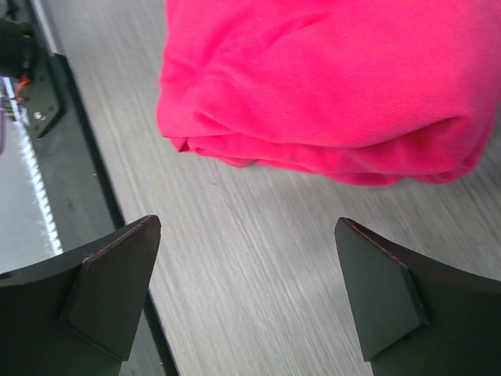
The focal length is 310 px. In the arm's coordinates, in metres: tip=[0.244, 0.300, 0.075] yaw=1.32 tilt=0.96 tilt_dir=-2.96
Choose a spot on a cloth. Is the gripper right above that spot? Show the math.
Cloth: at (361, 92)
Where the gripper would land: (295, 212)
Offset right in the picture ≈ 0.054 m
Offset up in the picture ≈ 0.057 m
Picture right, in the arm's axes = (cos(yaw), sin(yaw)) = (cos(1.32), sin(1.32)) = (0.248, 0.969)
Picture up, in the arm's axes = (-sin(yaw), cos(yaw)) = (-0.969, 0.248)
Move = offset right × picture right + offset up × picture up = 0.054 × (0.248, 0.969) + 0.057 × (-0.969, 0.248) = (-0.042, 0.066) m
Target = tip + move = (0.244, 0.300) + (-0.042, 0.066) = (0.202, 0.366) m
Length of the move = √((-0.042)² + 0.066²) = 0.078 m
Lined up (within 0.02 m)? 0.078 ≥ 0.02, so no
